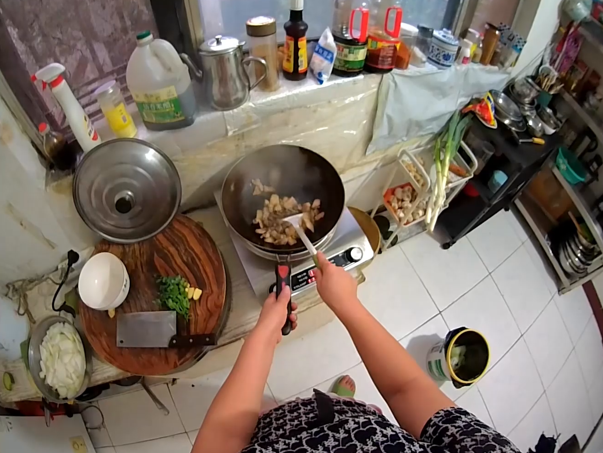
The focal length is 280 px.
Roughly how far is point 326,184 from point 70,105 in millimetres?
691

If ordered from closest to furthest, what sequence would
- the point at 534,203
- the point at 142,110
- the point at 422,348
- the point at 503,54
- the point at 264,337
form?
the point at 264,337 → the point at 142,110 → the point at 503,54 → the point at 422,348 → the point at 534,203

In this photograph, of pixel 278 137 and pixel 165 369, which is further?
pixel 278 137

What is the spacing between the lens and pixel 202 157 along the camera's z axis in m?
0.711

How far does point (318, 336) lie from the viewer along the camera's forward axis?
1.298 m

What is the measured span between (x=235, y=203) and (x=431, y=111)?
0.842 meters

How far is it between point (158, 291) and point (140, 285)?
0.065m

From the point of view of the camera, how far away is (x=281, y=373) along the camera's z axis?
1209 mm

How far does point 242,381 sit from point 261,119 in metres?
0.606

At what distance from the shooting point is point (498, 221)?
163.2cm

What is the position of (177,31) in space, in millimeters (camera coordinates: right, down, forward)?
(-280, -458, 496)

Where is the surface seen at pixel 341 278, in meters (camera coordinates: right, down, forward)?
(0.078, 0.099, 0.536)

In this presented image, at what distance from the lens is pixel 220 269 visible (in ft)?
2.286

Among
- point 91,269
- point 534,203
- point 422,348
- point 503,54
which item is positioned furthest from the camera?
point 534,203

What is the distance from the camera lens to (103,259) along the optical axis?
64.2cm

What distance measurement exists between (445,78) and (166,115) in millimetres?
965

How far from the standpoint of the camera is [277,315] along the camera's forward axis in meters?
0.511

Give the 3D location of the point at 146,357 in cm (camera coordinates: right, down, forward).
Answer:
(-38.0, 32.7, 56.9)

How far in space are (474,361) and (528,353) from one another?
1.846ft

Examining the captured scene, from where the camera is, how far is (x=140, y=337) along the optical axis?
58.2 cm

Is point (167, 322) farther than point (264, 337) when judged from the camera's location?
Yes

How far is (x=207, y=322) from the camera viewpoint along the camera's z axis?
625 millimetres
